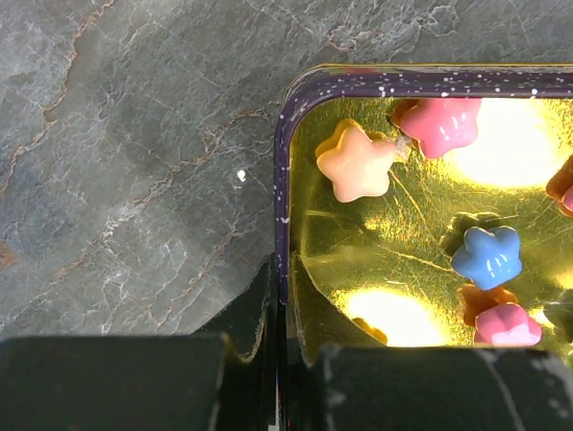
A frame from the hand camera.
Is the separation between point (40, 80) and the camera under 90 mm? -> No
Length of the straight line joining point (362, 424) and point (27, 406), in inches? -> About 1.0 in
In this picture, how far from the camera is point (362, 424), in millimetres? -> About 30 mm
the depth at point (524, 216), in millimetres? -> About 152 mm
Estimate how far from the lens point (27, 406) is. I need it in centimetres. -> About 3.1 cm
